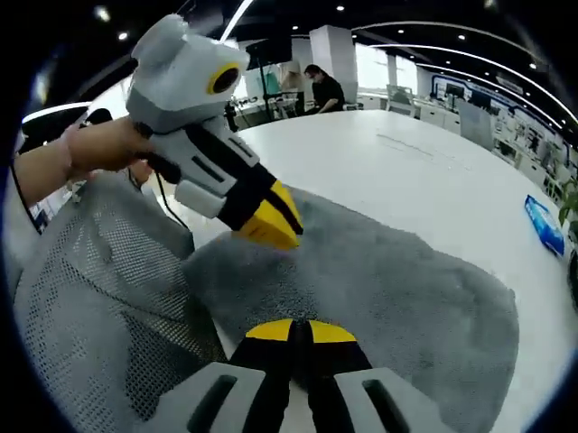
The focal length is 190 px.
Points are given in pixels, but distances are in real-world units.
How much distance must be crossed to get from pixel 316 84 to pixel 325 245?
2.406m

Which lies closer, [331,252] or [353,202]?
[331,252]

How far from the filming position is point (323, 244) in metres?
0.198

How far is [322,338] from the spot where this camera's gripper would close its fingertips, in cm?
4.3

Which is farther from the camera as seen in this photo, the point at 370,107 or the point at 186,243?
the point at 370,107

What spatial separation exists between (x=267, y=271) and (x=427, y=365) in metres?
0.164

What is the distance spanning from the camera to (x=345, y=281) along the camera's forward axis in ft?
0.534

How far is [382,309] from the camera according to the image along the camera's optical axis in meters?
0.138

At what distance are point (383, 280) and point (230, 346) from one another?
0.145 meters

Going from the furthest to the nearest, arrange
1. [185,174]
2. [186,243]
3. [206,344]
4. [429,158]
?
[429,158] > [186,243] > [206,344] > [185,174]

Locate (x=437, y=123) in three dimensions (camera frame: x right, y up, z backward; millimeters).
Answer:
(1901, 1451, -1729)

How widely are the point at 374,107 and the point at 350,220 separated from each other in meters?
3.226

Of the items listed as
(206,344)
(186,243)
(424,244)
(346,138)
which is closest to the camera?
(206,344)

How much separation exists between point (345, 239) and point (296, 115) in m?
2.453

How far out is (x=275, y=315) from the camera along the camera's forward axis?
0.454ft

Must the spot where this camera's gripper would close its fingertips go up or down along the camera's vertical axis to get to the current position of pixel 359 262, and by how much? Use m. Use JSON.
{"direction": "up", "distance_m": 0.024}

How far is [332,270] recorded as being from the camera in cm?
17.3

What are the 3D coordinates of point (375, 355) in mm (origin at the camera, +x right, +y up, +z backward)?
(59, -93, -110)

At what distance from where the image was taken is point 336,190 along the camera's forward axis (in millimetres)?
276

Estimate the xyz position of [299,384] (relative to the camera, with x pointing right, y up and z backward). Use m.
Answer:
(0.002, -0.107, -0.101)

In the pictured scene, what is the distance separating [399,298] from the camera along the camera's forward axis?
0.143 meters

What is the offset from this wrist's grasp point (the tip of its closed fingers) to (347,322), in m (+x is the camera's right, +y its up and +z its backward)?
(0.029, -0.017, -0.007)

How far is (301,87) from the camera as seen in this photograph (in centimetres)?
202.6

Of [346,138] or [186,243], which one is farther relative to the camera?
[346,138]

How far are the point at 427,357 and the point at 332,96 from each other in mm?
2450

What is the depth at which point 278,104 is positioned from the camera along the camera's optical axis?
1.854 meters

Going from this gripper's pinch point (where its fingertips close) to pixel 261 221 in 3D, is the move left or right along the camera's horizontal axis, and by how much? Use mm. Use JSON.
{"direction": "left", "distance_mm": 34}
